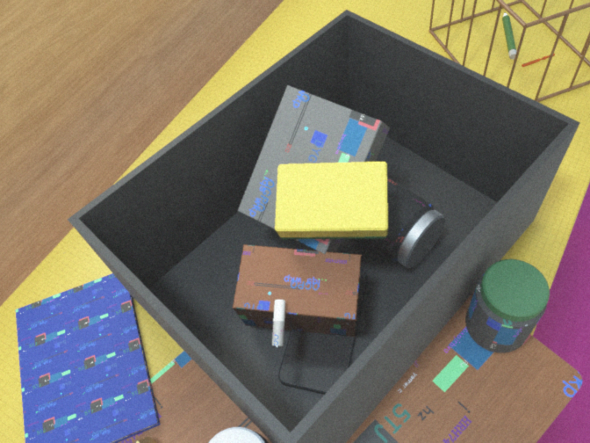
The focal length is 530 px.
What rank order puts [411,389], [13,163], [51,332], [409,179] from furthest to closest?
1. [13,163]
2. [409,179]
3. [51,332]
4. [411,389]

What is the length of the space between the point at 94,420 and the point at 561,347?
46.56 inches

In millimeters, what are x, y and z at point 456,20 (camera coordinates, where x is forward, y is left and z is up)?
(863, -266, 329)

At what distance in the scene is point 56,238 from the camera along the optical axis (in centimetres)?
86.4

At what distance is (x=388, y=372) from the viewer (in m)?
0.487

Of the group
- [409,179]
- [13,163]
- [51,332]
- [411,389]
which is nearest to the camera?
[411,389]

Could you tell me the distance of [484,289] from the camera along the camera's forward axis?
1.640 ft

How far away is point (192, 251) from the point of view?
26.45 inches

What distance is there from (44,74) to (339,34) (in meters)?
0.405

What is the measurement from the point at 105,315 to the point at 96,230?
14.1 centimetres

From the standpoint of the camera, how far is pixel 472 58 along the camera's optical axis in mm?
818

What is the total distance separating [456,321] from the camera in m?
0.585

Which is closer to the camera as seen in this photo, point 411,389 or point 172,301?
point 411,389

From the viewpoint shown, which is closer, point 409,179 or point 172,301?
point 172,301

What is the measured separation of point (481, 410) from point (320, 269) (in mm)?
217

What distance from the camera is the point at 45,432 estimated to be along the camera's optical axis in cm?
56.0

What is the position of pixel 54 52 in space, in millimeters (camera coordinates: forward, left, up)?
(732, 327, 231)

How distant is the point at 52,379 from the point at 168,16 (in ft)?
1.961

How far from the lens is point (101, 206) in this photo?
1.707 feet

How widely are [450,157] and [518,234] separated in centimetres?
12.8

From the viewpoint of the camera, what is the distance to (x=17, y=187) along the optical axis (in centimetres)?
76.3

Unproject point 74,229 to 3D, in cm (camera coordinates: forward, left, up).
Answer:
(71.9, 29.6, -1.1)
